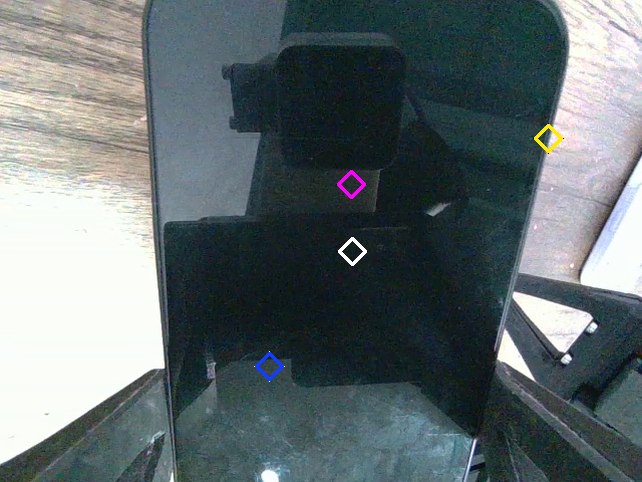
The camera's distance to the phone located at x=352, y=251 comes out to 0.074m.
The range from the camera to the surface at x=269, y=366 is 0.080m.
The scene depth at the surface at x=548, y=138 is 0.069m.
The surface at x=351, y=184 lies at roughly 0.070m from the camera.
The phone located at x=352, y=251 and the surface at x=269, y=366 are 0.029m apart.
